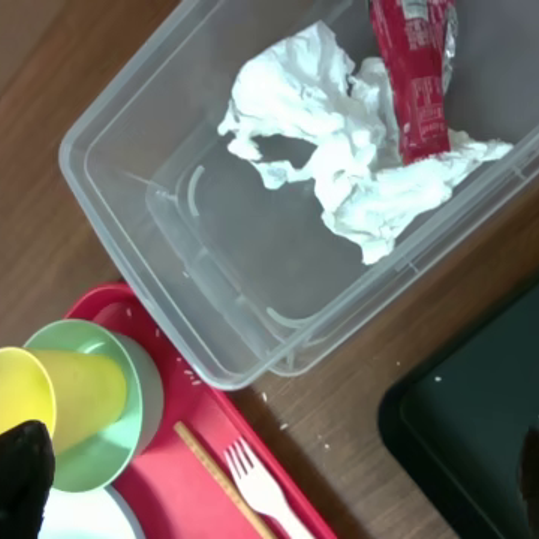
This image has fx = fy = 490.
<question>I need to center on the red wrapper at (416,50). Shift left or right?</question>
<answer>I'd say right.</answer>
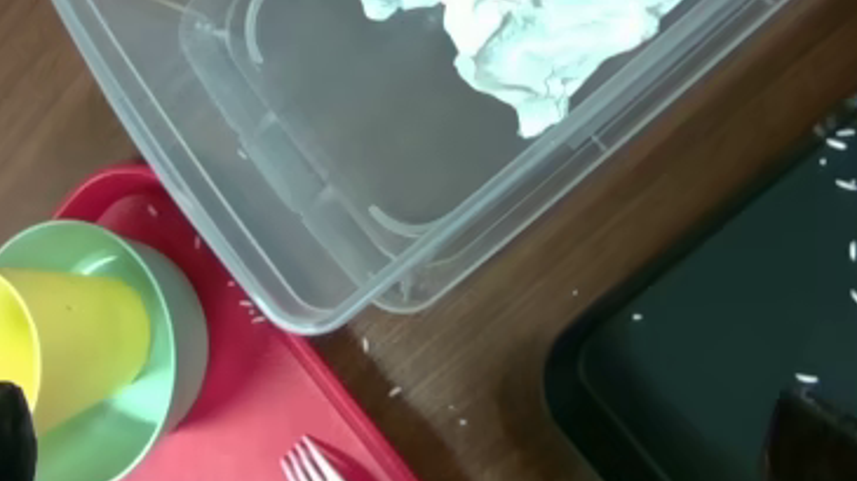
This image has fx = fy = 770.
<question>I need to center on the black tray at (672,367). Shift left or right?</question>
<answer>I'd say right.</answer>
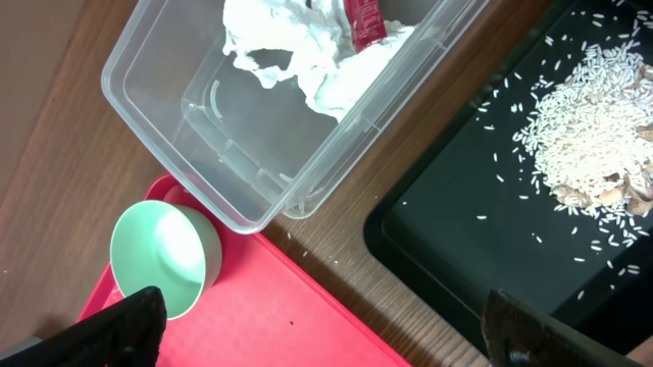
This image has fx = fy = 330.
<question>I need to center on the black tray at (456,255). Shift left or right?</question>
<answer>I'd say right.</answer>
